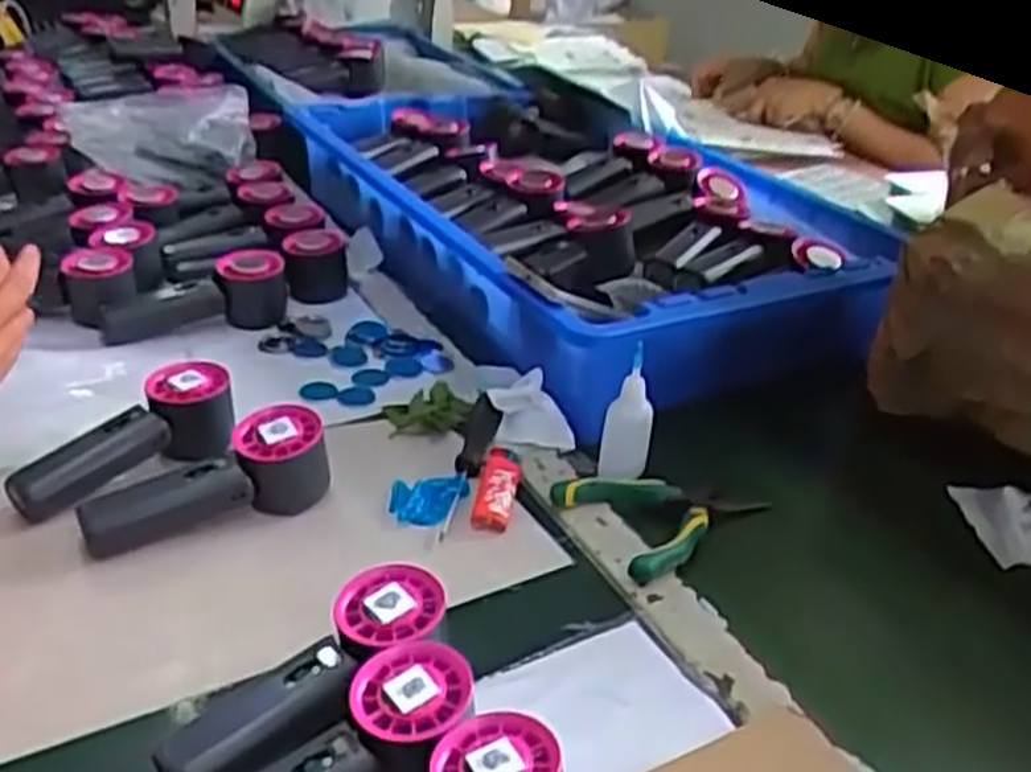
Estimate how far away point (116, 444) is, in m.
0.65
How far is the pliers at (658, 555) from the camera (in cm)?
67.5
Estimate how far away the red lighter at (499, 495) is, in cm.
68.5
